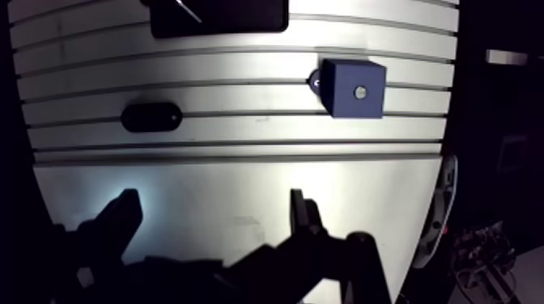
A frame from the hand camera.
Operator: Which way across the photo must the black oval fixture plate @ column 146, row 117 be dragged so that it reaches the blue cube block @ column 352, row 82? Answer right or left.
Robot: Right.
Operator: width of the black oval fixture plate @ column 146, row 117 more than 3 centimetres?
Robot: Yep.
